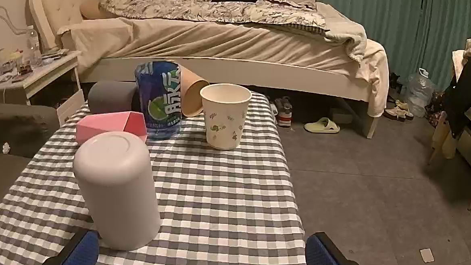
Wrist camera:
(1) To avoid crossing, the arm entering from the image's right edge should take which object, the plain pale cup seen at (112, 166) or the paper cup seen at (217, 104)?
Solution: the paper cup
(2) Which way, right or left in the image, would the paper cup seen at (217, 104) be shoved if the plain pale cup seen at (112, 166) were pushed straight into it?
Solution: right
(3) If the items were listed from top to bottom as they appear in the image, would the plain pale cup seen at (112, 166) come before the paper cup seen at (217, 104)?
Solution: no
